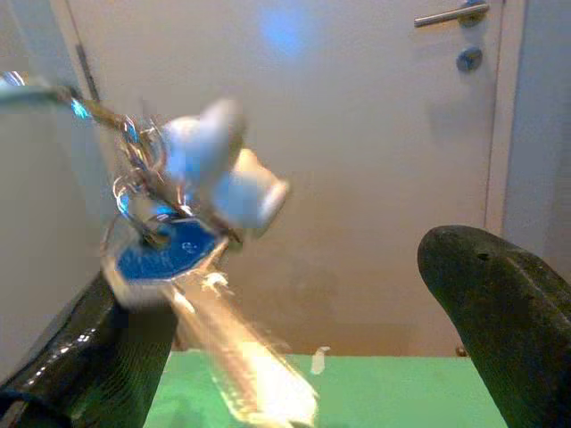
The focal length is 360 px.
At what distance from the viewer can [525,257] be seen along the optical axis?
0.073 m

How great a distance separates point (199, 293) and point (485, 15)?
2.582 ft

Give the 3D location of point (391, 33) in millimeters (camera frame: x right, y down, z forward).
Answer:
(202, -341, 687)

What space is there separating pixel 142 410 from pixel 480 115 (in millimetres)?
810

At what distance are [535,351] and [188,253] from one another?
69mm

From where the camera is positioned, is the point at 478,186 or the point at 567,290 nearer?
the point at 567,290

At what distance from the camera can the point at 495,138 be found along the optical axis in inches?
28.98

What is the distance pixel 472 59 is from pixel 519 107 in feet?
0.455

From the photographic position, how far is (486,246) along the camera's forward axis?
0.079 m

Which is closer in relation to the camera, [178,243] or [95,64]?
[178,243]

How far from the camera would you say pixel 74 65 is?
0.818 meters

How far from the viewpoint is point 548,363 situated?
2.41 inches

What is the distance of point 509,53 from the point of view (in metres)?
0.673

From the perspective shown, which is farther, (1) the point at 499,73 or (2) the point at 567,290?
(1) the point at 499,73

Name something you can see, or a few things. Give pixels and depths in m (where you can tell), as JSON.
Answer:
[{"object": "blue-headed key", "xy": [174, 244], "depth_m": 0.078}, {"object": "handle", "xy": [451, 15], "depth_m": 0.652}, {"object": "white fob", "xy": [223, 169]}]

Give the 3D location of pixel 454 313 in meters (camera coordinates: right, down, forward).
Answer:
(0.042, 0.025, 0.089)

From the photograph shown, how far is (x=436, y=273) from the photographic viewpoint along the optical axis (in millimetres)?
94

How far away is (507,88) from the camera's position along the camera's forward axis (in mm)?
697
